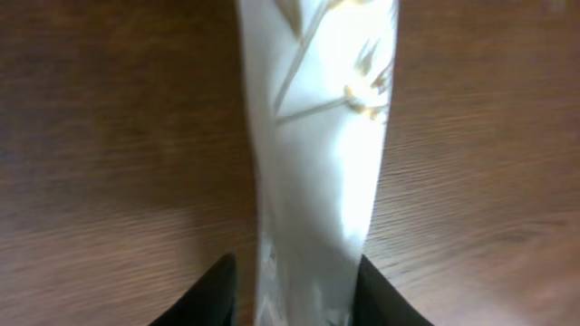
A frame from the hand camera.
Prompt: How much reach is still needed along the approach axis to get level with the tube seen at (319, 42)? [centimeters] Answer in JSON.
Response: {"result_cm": 2.6}

